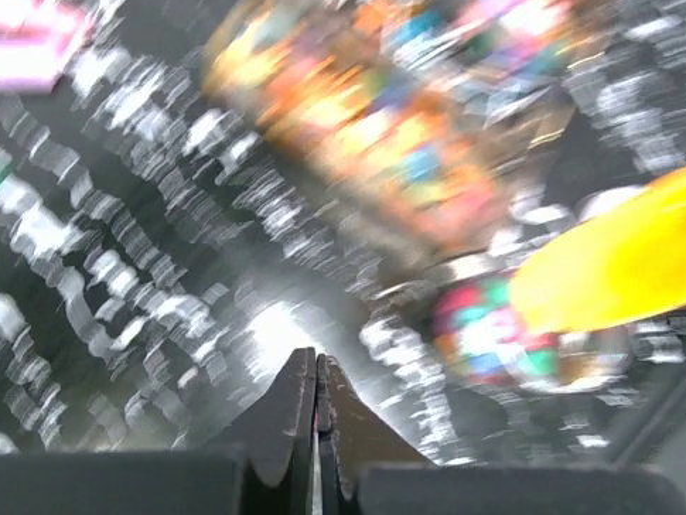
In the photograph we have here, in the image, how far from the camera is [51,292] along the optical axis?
349 mm

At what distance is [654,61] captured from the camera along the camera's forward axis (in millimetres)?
527

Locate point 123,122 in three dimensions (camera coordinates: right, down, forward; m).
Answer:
(-0.151, -0.092, 0.379)

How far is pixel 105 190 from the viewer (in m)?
0.368

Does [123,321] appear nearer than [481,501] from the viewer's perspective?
No

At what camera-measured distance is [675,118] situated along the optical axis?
52.5 centimetres

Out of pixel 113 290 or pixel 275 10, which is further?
pixel 275 10

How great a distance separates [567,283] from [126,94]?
1.012 feet

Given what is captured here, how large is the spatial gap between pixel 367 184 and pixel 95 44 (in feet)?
0.694

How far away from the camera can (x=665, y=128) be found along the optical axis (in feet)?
1.706

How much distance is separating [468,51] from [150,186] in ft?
0.873

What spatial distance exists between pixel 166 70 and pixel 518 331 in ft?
1.007

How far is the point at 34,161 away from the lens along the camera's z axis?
358mm

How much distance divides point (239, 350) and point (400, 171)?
0.173 m

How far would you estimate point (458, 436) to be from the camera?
16.40 inches

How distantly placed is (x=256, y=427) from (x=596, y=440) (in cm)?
44.6

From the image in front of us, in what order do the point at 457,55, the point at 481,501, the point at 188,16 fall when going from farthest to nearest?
the point at 457,55, the point at 188,16, the point at 481,501

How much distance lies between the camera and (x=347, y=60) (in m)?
0.412

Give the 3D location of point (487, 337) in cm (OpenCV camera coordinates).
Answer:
(9.9, 5.6, 38.2)

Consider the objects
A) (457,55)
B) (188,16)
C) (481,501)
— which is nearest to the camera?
(481,501)

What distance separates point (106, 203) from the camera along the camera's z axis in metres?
0.367

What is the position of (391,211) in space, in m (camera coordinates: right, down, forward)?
(0.036, -0.034, 0.426)

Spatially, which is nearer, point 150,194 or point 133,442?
point 133,442
